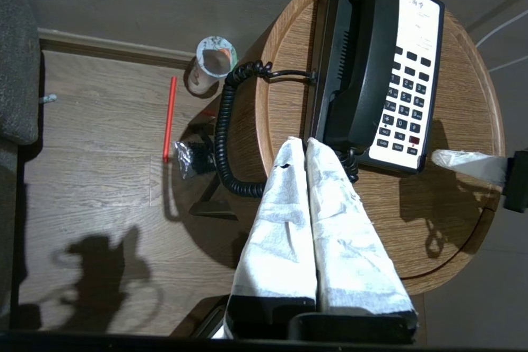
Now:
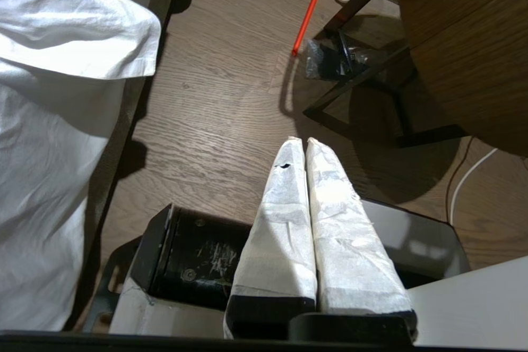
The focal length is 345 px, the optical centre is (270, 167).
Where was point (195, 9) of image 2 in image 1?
[49, 149]
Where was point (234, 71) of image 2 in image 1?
[109, 197]
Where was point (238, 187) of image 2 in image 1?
[146, 305]
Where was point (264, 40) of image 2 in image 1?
[131, 156]
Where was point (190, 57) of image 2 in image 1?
[59, 199]
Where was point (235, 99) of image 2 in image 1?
[118, 224]
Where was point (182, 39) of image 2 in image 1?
[45, 184]
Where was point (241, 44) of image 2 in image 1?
[109, 169]
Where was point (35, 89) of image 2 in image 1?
out of view
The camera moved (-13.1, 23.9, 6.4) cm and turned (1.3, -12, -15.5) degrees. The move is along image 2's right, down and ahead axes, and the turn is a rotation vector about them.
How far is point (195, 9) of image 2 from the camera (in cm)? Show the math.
In image 1: (49, 149)
Lens distortion: small
Without the rotation = (49, 149) rotated by (-1.3, 12, 15.5) degrees = (150, 115)
Disparity in y = 115 − 9 = 106 px
Pixels from centre = 115 − 167 = -52 px
Depth = (focal length × move down − pixels from centre × move ahead) / disparity = (345 × 23.9 − (-52) × 6.4) / 106 = (8245.5 − (-332.8)) / 106 = 8578.3 / 106 = 80.9 cm
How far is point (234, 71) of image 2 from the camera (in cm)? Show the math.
In image 1: (109, 197)
Lens distortion: small
Without the rotation = (109, 197) rotated by (-1.3, 12, 15.5) degrees = (186, 171)
Disparity in y = 171 − 71 = 100 px
Pixels from centre = 171 − 167 = 4 px
Depth = (focal length × move down − pixels from centre × move ahead) / disparity = (345 × 23.9 − 4 × 6.4) / 100 = (8245.5 − 25.6) / 100 = 8219.9 / 100 = 82.2 cm
